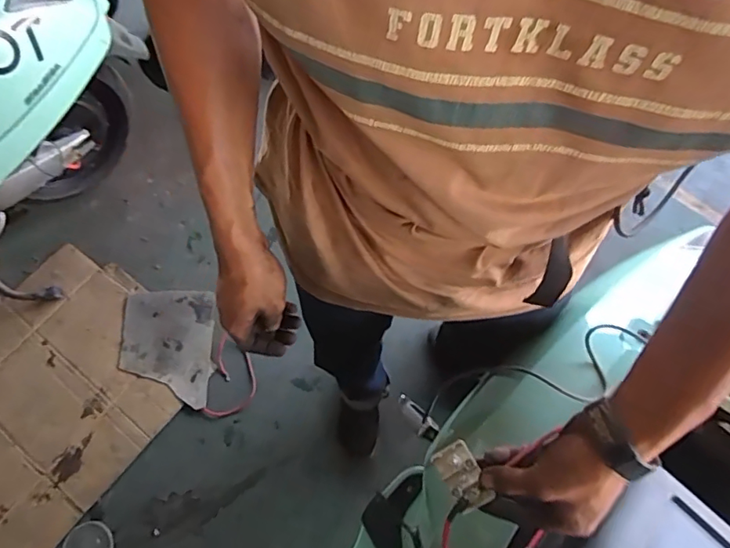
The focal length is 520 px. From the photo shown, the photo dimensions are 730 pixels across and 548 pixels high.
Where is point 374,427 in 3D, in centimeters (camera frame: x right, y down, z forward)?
(1.9, 37.0, 123.6)

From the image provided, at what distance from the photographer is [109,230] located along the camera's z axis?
1536 mm

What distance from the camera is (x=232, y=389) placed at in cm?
130.9

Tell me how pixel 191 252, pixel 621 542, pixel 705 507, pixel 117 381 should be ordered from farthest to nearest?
pixel 191 252, pixel 117 381, pixel 705 507, pixel 621 542

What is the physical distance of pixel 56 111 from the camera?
1.091 meters

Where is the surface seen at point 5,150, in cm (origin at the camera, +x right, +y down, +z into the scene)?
(-74.7, -25.5, 103.9)

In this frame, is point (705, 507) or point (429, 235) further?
point (705, 507)

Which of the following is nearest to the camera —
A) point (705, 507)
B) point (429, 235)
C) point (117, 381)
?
point (429, 235)

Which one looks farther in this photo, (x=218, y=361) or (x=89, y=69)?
(x=218, y=361)

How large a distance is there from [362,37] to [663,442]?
349 millimetres

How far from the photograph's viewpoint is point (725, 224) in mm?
374

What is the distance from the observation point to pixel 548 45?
23.1 cm

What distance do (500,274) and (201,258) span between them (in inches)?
46.84

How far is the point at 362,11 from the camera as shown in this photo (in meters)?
0.224

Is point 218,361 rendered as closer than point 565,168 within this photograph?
No

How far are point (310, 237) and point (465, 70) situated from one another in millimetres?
269

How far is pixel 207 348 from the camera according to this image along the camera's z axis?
4.424 feet

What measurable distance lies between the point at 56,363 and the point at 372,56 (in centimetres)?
141.7

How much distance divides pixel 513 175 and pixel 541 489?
26.1 centimetres

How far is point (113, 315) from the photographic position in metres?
1.395

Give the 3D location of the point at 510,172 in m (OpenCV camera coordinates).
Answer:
(0.081, -0.057, 0.303)

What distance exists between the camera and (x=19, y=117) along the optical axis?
102.4 centimetres

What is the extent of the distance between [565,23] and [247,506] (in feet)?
4.049
